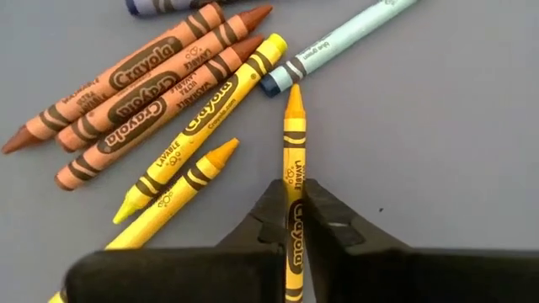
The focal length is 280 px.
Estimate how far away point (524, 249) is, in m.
0.120
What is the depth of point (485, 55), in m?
0.116
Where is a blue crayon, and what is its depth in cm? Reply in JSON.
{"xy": [287, 75], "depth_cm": 10.5}
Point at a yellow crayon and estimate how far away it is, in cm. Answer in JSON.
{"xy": [217, 108], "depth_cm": 10.1}
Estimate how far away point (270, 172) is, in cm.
11.0
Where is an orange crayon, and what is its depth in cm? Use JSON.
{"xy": [113, 146], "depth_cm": 9.8}
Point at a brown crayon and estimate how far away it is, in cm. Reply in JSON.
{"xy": [64, 112], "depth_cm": 9.8}
